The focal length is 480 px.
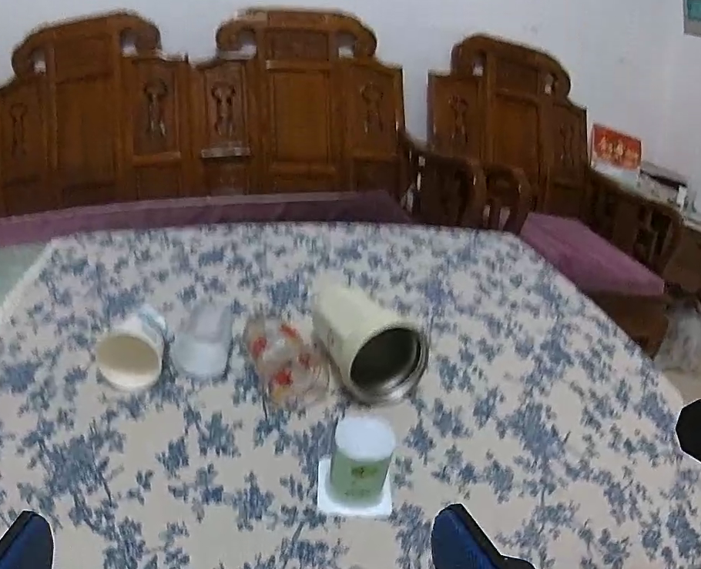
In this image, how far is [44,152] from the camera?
1.326 m

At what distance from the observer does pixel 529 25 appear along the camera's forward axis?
5.206 feet

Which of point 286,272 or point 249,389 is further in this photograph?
point 286,272

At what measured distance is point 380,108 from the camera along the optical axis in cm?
156.1

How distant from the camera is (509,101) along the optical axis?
1.643 m

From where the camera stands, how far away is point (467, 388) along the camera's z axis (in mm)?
525

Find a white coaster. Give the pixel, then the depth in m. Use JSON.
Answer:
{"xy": [355, 510], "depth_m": 0.353}

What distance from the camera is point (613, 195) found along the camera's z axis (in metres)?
1.601

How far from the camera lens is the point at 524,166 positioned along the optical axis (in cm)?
171.2

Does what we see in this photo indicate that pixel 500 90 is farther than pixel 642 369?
Yes

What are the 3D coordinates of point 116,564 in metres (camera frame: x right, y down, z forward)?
(-0.166, 0.203, 0.270)

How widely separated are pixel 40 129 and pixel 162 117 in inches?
17.02

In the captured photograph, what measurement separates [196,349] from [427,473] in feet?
0.872

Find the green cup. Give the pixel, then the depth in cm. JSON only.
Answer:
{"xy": [364, 461], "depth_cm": 33.3}

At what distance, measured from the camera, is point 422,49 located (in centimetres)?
156.5

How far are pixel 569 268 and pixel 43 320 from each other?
1225 millimetres

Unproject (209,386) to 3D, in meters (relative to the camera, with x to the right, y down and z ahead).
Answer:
(-0.147, 0.107, 0.472)

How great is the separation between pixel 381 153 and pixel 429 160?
0.972 feet

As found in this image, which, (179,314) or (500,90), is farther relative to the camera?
(500,90)
